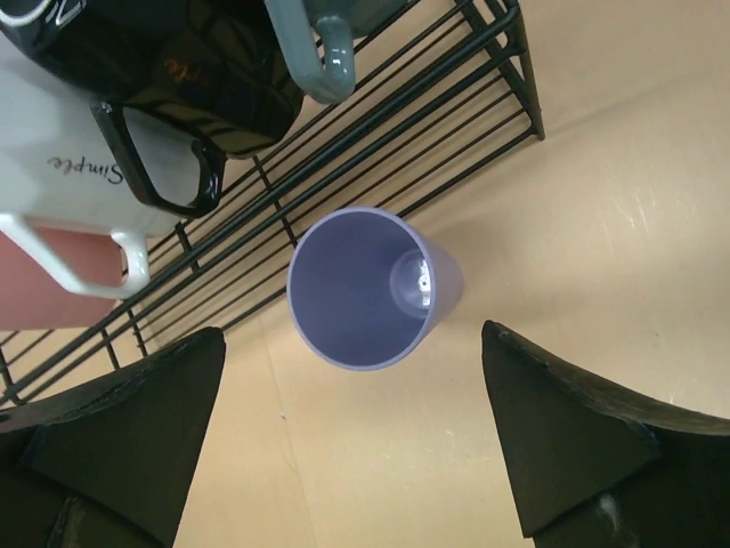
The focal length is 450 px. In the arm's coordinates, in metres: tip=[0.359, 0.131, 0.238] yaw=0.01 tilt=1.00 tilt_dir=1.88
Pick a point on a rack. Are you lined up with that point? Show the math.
Rack: pixel (386, 164)
Where the gripper would land if it went straight down: (427, 324)
Error right in the image ~ -0.069 m
Error up in the image ~ 0.123 m
Image right, in the arm's axes = (cos(yaw), sin(yaw)) = (cos(0.01), sin(0.01)) = (1.000, 0.010)
Image up, in the arm's axes = (-sin(yaw), cos(yaw)) = (-0.010, 1.000)
Move = error right * image right + error up * image up = -0.069 * (1.000, 0.010) + 0.123 * (-0.010, 1.000) = (-0.070, 0.122) m
Goal = tip + move = (0.359, 0.131) + (-0.070, 0.122) = (0.289, 0.253) m
Distance to move = sqrt((-0.070)**2 + 0.122**2) = 0.141 m
Lined up (within 0.02 m)? 0.141 >= 0.02, so no
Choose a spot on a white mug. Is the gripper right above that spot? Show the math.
White mug: pixel (62, 177)
Where the gripper would land if it went straight down: (427, 324)
Error right in the image ~ -0.134 m
Error up in the image ~ 0.068 m
Image right, in the arm's axes = (cos(yaw), sin(yaw)) = (cos(0.01), sin(0.01)) = (1.000, 0.010)
Image up, in the arm's axes = (-sin(yaw), cos(yaw)) = (-0.010, 1.000)
Move = error right * image right + error up * image up = -0.134 * (1.000, 0.010) + 0.068 * (-0.010, 1.000) = (-0.135, 0.067) m
Goal = tip + move = (0.359, 0.131) + (-0.135, 0.067) = (0.224, 0.198) m
Distance to move = sqrt((-0.135)**2 + 0.067**2) = 0.151 m
Lined up (within 0.02 m)? 0.151 >= 0.02, so no
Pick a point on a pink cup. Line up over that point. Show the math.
Pink cup: pixel (34, 303)
Where the gripper would land if it went straight down: (427, 324)
Error right in the image ~ -0.203 m
Error up in the image ~ 0.014 m
Image right, in the arm's axes = (cos(yaw), sin(yaw)) = (cos(0.01), sin(0.01)) = (1.000, 0.010)
Image up, in the arm's axes = (-sin(yaw), cos(yaw)) = (-0.010, 1.000)
Move = error right * image right + error up * image up = -0.203 * (1.000, 0.010) + 0.014 * (-0.010, 1.000) = (-0.203, 0.012) m
Goal = tip + move = (0.359, 0.131) + (-0.203, 0.012) = (0.156, 0.143) m
Distance to move = sqrt((-0.203)**2 + 0.012**2) = 0.203 m
Already lined up (within 0.02 m)? 0.203 >= 0.02, so no
